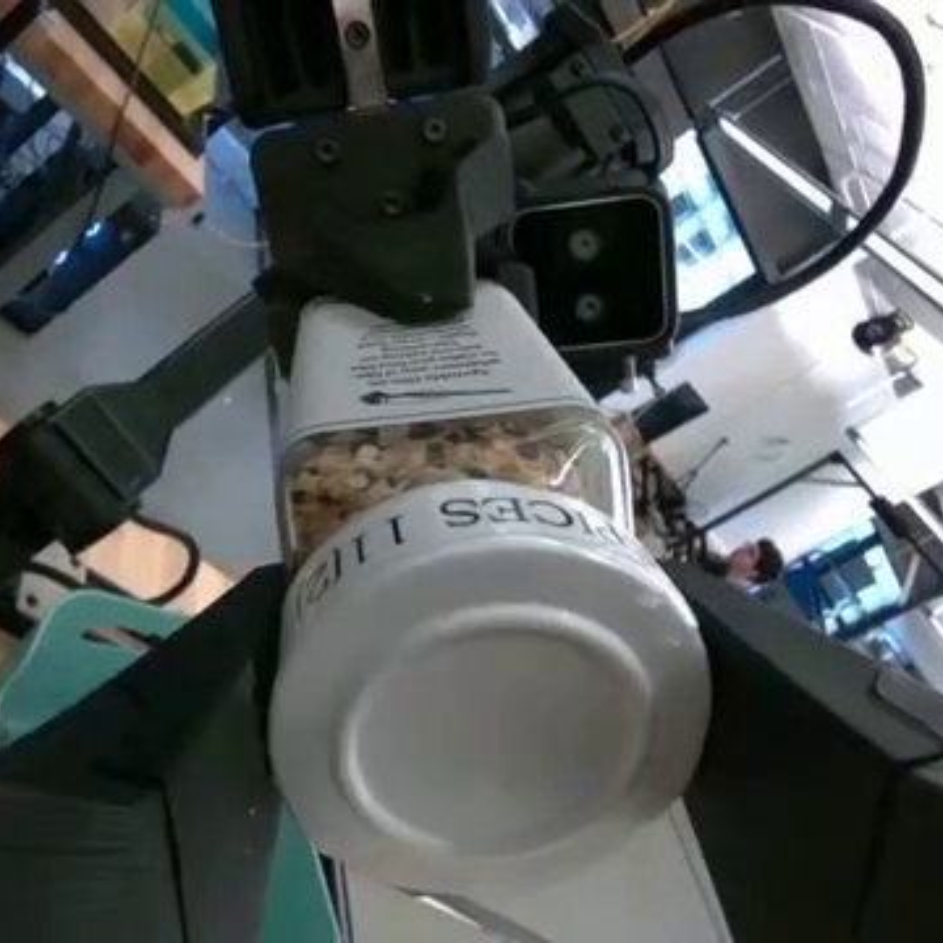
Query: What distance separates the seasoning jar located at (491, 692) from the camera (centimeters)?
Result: 8.4 cm
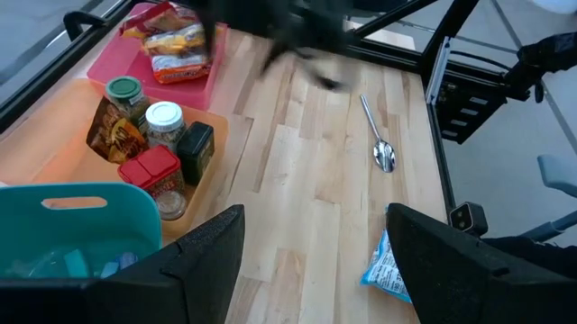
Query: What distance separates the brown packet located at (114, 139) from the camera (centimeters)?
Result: 37.7 cm
